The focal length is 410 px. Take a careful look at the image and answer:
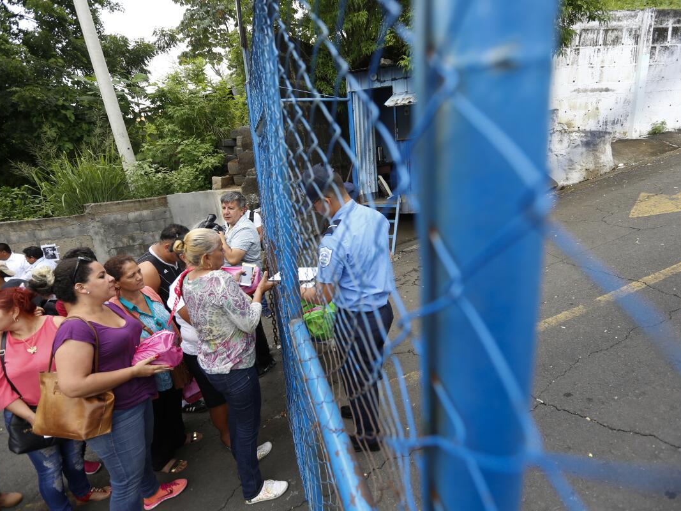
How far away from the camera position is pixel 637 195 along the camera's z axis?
260 inches

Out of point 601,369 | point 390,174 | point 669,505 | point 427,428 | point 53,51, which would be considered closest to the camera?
point 427,428

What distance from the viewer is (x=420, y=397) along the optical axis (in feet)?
10.6

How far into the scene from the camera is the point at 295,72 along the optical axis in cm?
650

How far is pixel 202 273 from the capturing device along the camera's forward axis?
2.41m

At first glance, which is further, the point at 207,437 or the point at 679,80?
the point at 679,80

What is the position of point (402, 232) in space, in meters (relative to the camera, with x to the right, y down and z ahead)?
(1.13, -0.42, 7.48)

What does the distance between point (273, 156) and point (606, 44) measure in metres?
8.65

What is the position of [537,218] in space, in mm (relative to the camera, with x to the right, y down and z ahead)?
(161, -30, 334)

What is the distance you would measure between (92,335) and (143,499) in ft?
4.53

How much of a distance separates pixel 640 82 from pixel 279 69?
31.3ft

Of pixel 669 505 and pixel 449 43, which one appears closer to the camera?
pixel 449 43

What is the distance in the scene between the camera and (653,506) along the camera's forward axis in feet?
7.05

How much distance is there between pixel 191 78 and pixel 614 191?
8.15 m

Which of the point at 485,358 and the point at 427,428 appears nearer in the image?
the point at 485,358

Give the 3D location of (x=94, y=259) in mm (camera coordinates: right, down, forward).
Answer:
(-1604, 27, 2721)

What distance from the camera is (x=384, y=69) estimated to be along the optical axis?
23.1ft

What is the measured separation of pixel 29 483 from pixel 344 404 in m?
2.51

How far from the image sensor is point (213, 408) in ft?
9.84

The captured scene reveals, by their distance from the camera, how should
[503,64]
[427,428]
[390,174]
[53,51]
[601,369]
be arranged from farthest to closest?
[53,51], [390,174], [601,369], [427,428], [503,64]

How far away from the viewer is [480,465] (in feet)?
1.48

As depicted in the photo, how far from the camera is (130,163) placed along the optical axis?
7538 mm

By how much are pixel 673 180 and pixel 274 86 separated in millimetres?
7929
